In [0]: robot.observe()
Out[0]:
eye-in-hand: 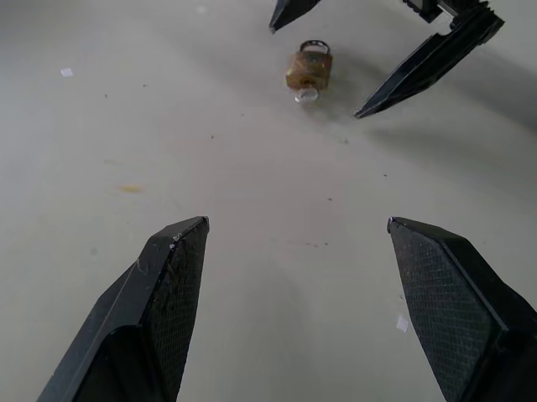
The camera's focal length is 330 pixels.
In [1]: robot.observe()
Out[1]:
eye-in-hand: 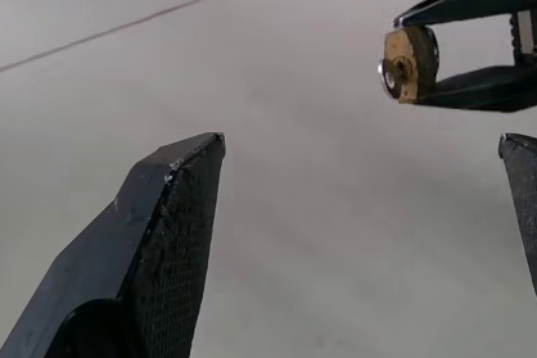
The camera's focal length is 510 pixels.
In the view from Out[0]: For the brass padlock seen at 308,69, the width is 2.5 cm.
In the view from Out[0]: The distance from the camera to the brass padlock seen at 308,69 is 19.2 cm.
